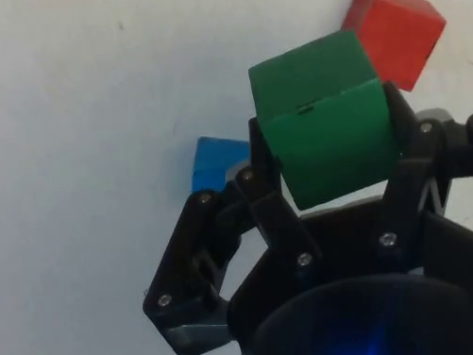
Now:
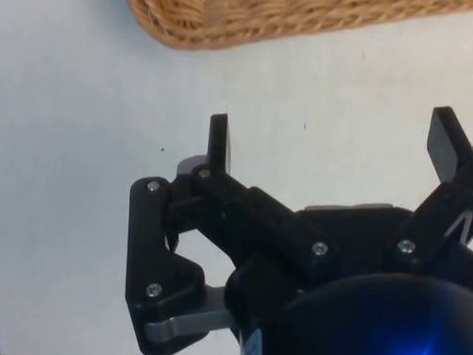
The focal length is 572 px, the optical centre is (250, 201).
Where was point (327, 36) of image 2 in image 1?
out of view
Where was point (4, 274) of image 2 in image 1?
out of view
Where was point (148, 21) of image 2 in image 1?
out of view
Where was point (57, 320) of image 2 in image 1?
out of view
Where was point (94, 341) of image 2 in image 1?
[29, 321]
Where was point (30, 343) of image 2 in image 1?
out of view
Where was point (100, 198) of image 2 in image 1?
out of view
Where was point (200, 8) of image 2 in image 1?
out of view
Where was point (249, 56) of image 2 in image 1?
out of view
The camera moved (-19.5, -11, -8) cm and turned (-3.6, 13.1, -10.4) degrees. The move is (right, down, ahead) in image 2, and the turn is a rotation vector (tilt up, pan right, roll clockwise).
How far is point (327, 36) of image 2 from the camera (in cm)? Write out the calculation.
Same point in image 1: out of view, so can't triangulate
Depth ≈ 40.6 cm
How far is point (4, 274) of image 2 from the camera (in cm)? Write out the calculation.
Same point in image 1: out of view, so can't triangulate
Depth ≈ 52.1 cm
